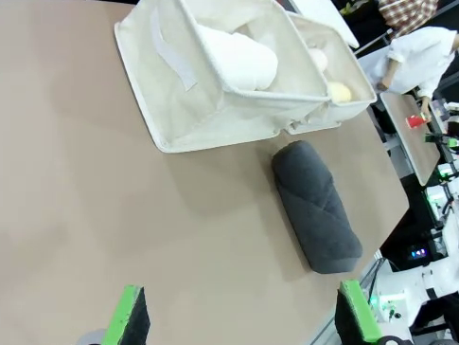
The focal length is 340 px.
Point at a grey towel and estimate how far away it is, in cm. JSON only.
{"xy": [315, 206], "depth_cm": 51.3}
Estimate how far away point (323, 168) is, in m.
0.53
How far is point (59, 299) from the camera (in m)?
0.28
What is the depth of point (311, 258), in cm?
52.7
